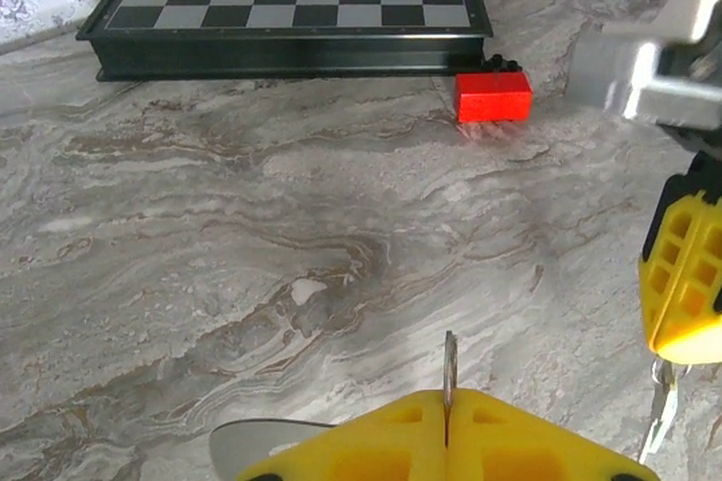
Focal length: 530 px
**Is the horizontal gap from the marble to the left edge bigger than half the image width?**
no

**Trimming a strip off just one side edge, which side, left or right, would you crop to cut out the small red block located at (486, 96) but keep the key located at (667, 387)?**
left

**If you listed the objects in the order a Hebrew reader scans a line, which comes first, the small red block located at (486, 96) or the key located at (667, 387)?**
the key

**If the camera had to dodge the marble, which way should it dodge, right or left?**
right

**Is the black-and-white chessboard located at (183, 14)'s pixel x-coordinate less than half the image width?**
yes

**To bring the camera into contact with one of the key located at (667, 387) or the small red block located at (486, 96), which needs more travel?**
the small red block

